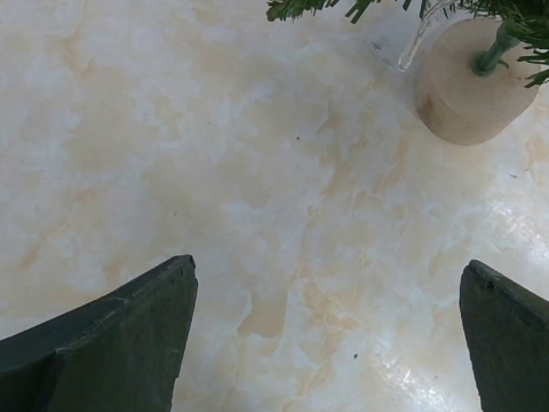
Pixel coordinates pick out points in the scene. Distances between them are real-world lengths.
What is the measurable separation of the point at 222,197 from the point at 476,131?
0.599 feet

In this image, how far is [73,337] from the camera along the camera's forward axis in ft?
0.298

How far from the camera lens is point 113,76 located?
1.255 feet

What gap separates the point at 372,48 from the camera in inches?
14.61

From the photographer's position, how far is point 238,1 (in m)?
0.387

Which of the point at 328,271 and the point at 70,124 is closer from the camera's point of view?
the point at 328,271

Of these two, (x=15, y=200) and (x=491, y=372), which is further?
(x=15, y=200)

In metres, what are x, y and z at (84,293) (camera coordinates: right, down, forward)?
(-0.130, 0.060, 0.354)

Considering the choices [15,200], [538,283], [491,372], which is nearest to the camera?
[491,372]

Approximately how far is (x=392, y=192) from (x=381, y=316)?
0.088 m

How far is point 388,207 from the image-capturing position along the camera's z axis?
1.141ft

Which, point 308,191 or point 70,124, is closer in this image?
point 308,191

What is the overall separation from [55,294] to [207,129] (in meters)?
0.156

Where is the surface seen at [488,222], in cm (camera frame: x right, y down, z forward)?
(15.3, 1.2, 34.0)

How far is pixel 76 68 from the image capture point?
0.386 m

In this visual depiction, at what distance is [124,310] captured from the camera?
0.345 ft

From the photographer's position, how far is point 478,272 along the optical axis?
128 mm

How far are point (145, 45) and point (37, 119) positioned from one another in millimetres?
97

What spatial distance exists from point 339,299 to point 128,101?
0.212 m

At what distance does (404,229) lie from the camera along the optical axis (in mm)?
344

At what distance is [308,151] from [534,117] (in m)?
0.172

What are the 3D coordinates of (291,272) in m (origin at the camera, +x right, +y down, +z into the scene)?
(0.012, 0.047, 0.345)

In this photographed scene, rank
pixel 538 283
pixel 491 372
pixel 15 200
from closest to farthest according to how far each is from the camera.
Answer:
pixel 491 372
pixel 538 283
pixel 15 200
